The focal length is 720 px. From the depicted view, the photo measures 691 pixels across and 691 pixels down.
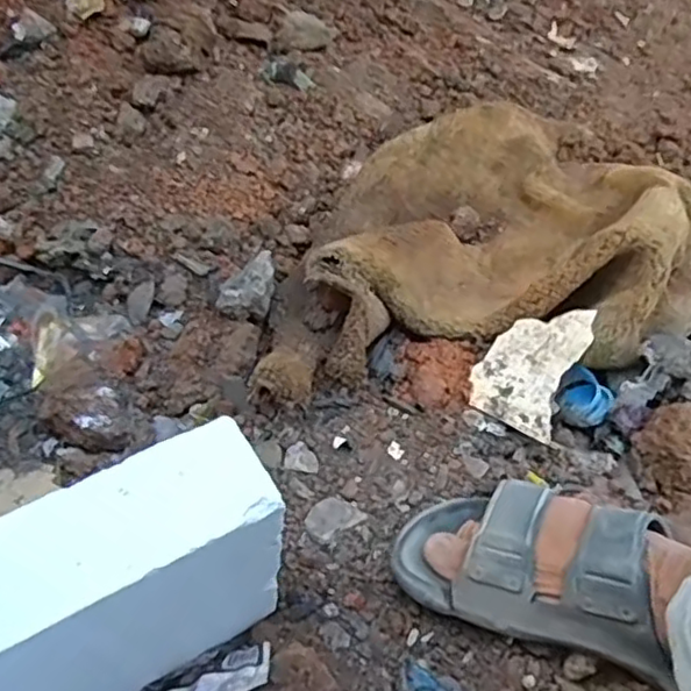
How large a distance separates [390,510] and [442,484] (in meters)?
0.054

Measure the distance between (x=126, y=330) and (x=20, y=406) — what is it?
13.0 centimetres

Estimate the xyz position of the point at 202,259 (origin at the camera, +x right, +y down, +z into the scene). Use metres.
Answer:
(-0.161, -0.096, 0.816)

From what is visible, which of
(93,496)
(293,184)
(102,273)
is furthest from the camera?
(293,184)

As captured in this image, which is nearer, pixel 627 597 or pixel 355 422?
pixel 627 597

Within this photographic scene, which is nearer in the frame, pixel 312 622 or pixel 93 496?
pixel 93 496

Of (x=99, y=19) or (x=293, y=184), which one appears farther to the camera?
(x=99, y=19)

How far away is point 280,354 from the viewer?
697 millimetres

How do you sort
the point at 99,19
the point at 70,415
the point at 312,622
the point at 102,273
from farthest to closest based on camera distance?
the point at 99,19 > the point at 102,273 > the point at 70,415 > the point at 312,622

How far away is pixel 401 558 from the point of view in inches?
23.29

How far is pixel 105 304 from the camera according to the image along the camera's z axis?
0.815 metres

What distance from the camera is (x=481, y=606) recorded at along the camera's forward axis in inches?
21.99

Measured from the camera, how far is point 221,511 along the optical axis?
0.430 meters

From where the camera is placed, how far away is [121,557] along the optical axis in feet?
1.336

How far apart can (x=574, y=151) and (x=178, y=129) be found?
557 mm

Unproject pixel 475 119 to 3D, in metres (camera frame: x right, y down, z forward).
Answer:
(0.173, -0.301, 0.964)

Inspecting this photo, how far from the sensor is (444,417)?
0.710 metres

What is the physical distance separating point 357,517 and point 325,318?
0.217m

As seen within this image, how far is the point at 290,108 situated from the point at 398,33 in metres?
0.269

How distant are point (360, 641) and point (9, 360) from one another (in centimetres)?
48.5

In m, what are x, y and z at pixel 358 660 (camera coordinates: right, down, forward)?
(0.010, 0.243, 0.560)

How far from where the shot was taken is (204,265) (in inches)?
32.02

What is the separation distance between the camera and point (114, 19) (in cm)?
106.0
